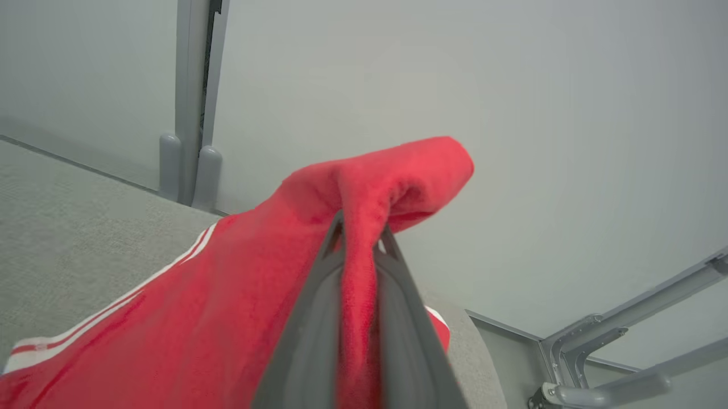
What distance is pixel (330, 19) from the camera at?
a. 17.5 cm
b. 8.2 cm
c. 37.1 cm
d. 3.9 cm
c
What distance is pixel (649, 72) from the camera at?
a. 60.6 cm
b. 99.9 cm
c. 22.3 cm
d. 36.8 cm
d
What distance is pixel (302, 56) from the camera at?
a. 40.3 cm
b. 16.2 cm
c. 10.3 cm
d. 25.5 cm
a
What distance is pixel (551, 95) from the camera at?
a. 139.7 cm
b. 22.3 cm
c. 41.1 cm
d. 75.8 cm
c
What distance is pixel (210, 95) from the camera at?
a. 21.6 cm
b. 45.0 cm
b
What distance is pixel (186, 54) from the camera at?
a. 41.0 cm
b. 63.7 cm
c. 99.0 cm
a
